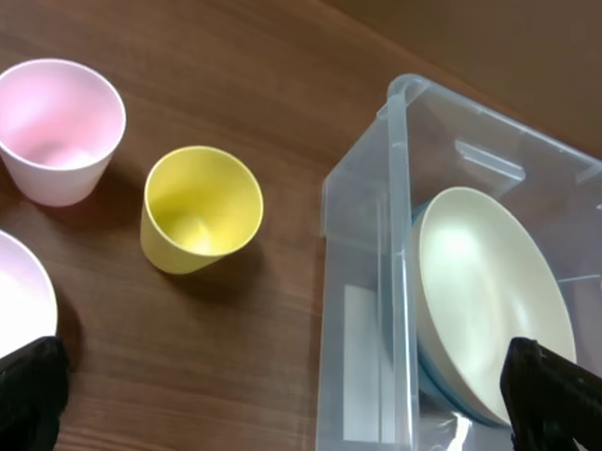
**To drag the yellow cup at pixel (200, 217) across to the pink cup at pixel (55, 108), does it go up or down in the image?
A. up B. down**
A

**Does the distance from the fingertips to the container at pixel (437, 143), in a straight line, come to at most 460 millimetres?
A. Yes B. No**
A

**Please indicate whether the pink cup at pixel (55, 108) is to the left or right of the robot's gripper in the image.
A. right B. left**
B

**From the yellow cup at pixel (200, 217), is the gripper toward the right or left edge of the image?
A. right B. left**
A

